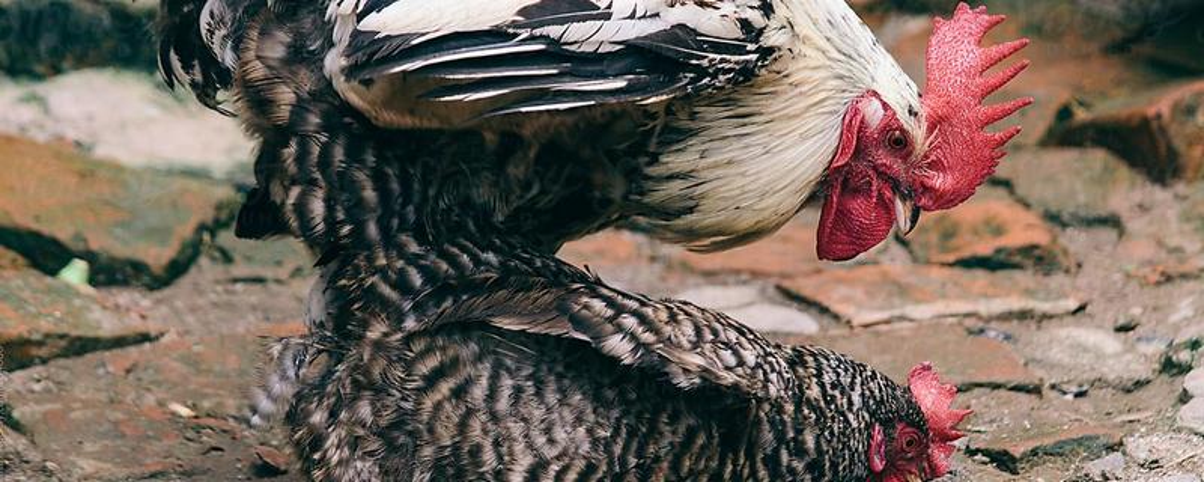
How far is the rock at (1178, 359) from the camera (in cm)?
440.2
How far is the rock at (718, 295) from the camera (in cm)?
510.9
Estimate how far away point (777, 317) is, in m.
4.94
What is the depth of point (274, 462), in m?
3.89
